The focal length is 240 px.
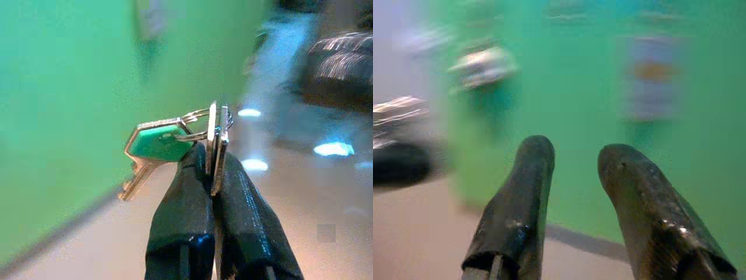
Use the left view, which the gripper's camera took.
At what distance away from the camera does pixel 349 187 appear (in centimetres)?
69.2

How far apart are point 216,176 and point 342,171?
2.586 ft

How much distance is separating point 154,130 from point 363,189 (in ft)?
2.655

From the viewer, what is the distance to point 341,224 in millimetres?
647

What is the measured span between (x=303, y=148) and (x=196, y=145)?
758 millimetres

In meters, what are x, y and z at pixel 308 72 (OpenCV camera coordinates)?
(0.390, -0.231, 0.781)

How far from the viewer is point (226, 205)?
66 mm

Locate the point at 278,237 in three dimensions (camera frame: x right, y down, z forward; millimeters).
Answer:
(23, 24, 61)

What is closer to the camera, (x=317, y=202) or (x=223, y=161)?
(x=223, y=161)

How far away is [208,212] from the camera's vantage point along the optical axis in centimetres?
6.4

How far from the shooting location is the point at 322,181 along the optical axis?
696 millimetres

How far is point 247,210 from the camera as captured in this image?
6.2 cm

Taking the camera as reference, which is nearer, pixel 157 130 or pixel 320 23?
pixel 157 130

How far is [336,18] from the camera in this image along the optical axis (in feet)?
2.247

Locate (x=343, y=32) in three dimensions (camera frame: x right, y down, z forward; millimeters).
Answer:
(445, -324, 690)

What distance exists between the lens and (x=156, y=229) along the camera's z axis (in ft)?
0.208

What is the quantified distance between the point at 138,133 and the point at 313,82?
0.841 metres

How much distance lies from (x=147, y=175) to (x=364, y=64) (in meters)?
0.841

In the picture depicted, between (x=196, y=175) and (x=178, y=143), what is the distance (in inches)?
0.71

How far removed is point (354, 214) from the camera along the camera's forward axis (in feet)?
2.168

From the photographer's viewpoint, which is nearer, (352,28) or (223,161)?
(223,161)
